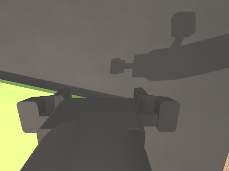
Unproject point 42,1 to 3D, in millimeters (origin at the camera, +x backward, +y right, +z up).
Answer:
(-292, -147, 172)

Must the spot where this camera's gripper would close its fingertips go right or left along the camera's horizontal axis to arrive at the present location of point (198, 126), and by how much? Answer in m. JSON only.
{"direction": "right", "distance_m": 0.195}

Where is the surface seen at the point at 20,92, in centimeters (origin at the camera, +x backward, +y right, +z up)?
(-29.0, -19.0, -1.4)

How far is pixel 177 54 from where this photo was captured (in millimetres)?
305

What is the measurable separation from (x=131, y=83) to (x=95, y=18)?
156 millimetres

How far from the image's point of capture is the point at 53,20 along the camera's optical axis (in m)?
0.293

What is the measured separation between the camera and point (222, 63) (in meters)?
0.309

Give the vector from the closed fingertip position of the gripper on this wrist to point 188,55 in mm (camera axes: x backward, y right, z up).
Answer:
(-149, 170, 77)

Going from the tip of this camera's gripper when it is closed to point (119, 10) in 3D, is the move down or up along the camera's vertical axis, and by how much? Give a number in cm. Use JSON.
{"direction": "up", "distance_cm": 17.0}

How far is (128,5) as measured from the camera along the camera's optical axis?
0.299m

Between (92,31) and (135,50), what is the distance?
0.317ft

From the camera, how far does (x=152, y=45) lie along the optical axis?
0.992 ft

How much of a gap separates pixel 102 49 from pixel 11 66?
187 millimetres

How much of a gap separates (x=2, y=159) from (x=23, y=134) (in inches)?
2.59

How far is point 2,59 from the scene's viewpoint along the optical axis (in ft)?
0.954

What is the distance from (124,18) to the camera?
0.299 meters

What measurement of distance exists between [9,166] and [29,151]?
0.050m

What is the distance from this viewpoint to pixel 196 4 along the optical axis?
0.305 metres

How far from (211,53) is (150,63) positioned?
135 mm

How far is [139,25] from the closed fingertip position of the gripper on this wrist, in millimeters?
211

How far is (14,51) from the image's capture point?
0.291 meters

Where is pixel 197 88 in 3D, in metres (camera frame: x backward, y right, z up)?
(-0.308, 0.177, -0.007)
